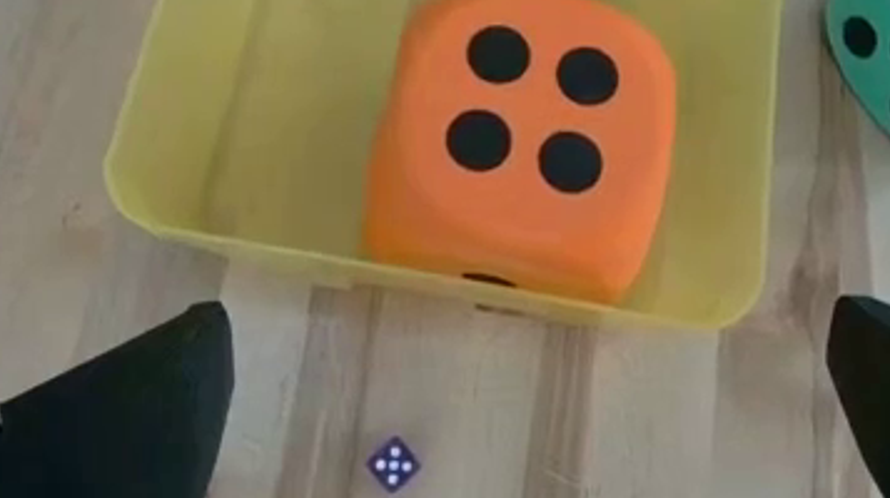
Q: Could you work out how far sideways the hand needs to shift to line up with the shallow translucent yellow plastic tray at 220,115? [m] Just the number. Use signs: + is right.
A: -0.101
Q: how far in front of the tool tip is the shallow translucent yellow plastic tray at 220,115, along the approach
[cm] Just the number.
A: 19.2
